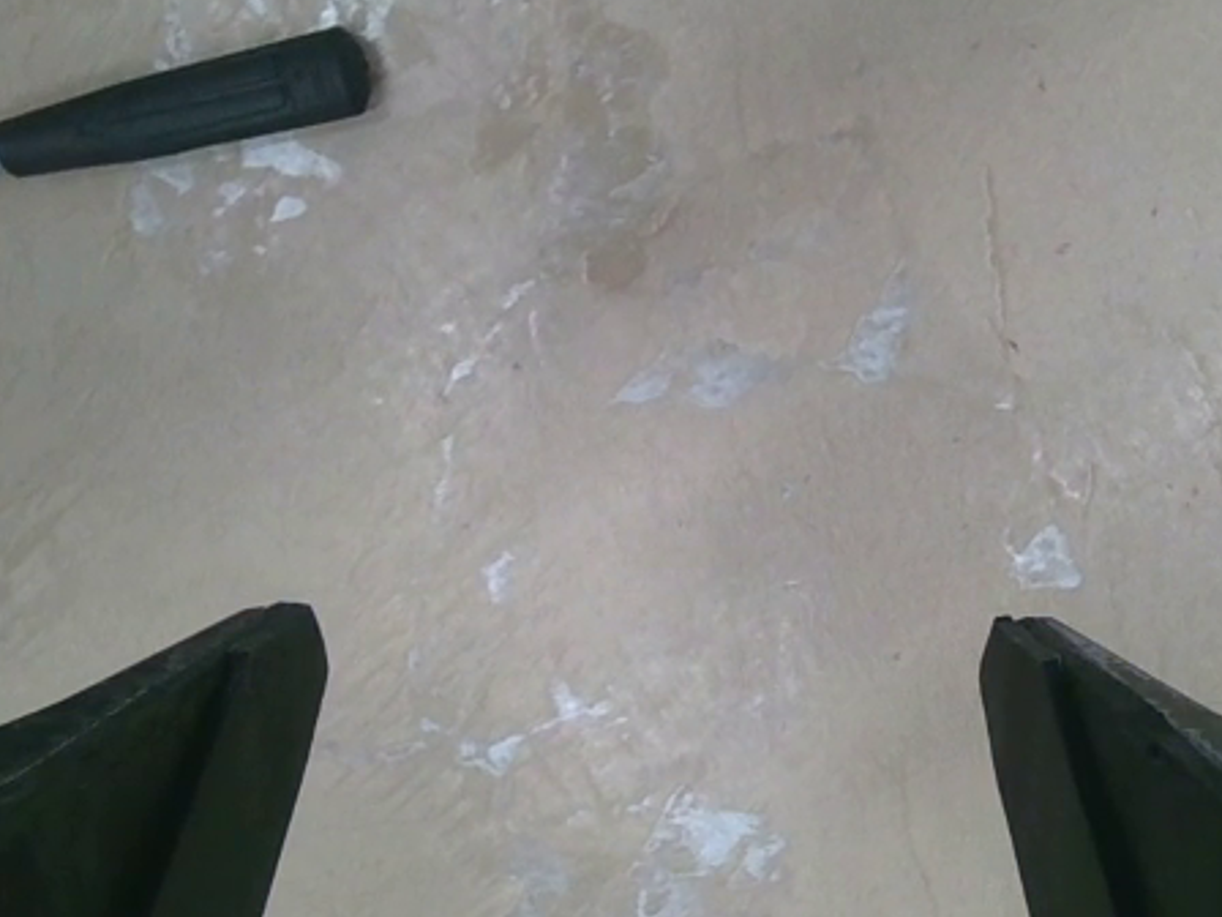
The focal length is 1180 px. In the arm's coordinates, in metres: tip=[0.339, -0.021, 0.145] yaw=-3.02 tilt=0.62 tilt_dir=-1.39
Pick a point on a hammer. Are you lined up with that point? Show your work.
Hammer: pixel (295, 83)
Spot straight below the gripper: (695, 419)
Gap right in the image ≈ -0.086 m
Gap up in the image ≈ 0.075 m
Image right, in the arm's axes = (cos(yaw), sin(yaw)) = (cos(-3.02), sin(-3.02)) = (-0.993, -0.121)
Image up, in the arm's axes = (-sin(yaw), cos(yaw)) = (0.121, -0.993)
Move = gap right × image right + gap up × image up = -0.086 × (-0.993, -0.121) + 0.075 × (0.121, -0.993) = (0.094, -0.064) m
Goal = tip + move = (0.339, -0.021) + (0.094, -0.064) = (0.433, -0.085) m
Length of the move = √(0.094² + (-0.064)²) = 0.114 m
Lined up (within 0.02 m)? 0.114 ≥ 0.02, so no
